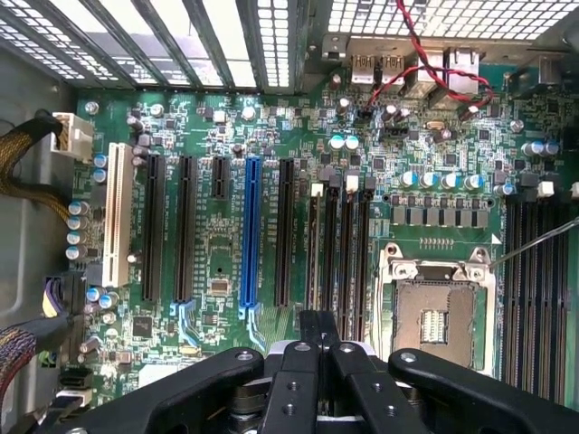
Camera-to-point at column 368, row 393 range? Roughly 8.3 centimetres.
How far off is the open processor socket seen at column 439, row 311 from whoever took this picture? Roughly 22.1 centimetres.
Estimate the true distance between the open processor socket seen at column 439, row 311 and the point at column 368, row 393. Roughly 15.9 centimetres.
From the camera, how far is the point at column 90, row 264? Roughly 22.0 centimetres.
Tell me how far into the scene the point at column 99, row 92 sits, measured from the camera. Roughly 22.6 centimetres.
